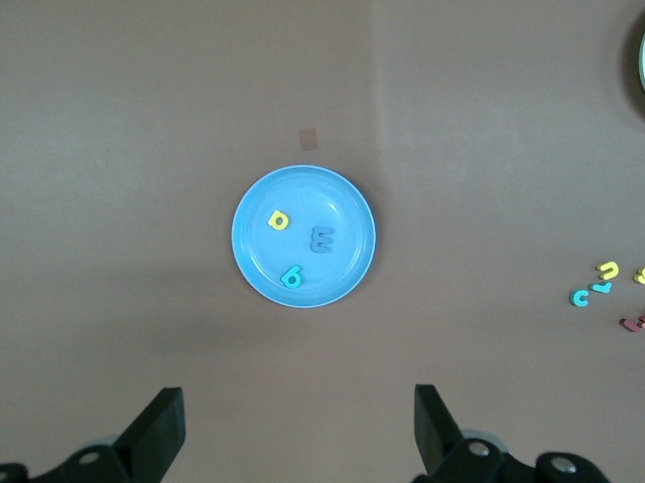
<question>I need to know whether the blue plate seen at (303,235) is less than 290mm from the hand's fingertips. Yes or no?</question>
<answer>no</answer>
